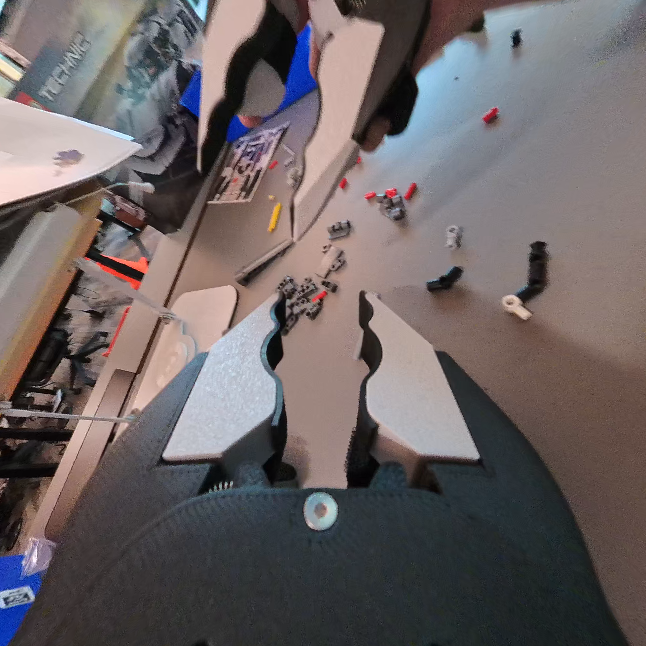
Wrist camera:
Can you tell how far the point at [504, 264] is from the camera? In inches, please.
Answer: About 6.9 in from the camera.
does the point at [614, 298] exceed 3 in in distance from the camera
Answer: yes
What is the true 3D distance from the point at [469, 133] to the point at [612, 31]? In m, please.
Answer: My estimate is 0.098 m.
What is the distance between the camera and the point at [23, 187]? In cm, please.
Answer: Around 22.2 cm.
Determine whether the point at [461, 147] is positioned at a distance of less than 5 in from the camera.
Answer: no
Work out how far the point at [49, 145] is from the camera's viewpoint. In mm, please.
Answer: Looks like 270 mm.
